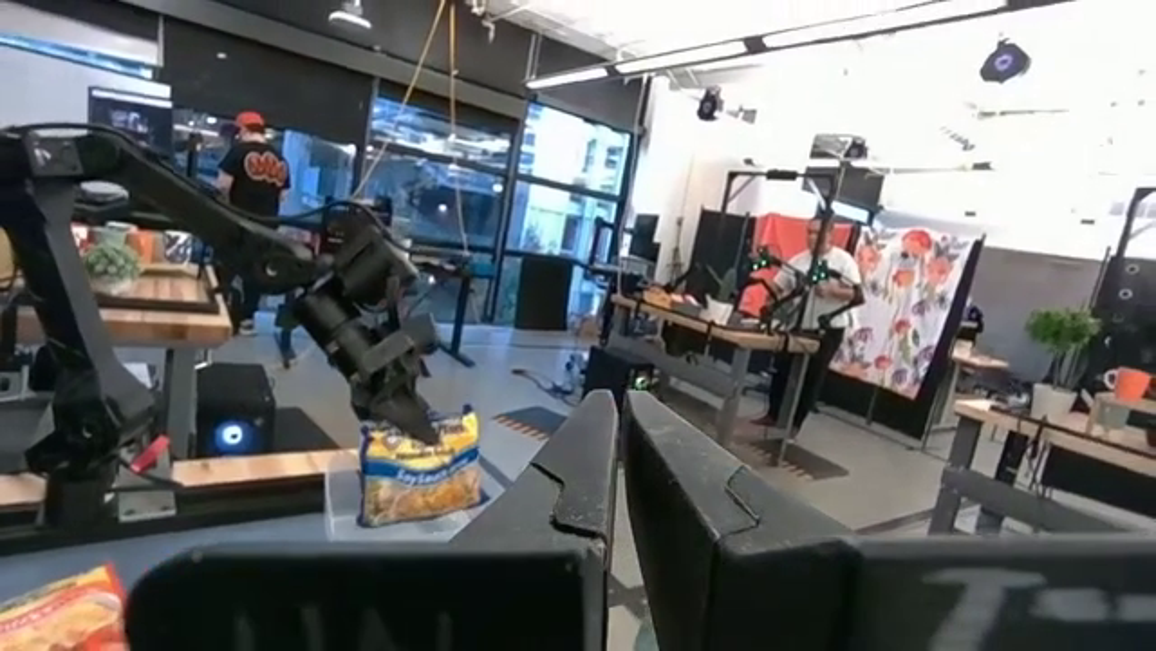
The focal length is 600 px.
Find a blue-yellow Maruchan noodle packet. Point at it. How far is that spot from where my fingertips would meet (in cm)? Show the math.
Where the fingertips would meet: pixel (632, 424), depth ≈ 10.9 cm
Blue-yellow Maruchan noodle packet: pixel (419, 478), depth ≈ 60.9 cm
Ahead = object depth - fingertip depth = 60.9 - 10.9 = 50.0 cm
Right of the fingertips ≈ -17.0 cm
Down from the fingertips ≈ 14.0 cm
Total distance = sqrt(ahead^2 + right^2 + down^2) = sqrt(50.0^2 + (-17.0)^2 + 14.0^2) = 54.6 cm
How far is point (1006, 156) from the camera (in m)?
4.363
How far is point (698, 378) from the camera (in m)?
3.358
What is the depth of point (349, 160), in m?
4.229
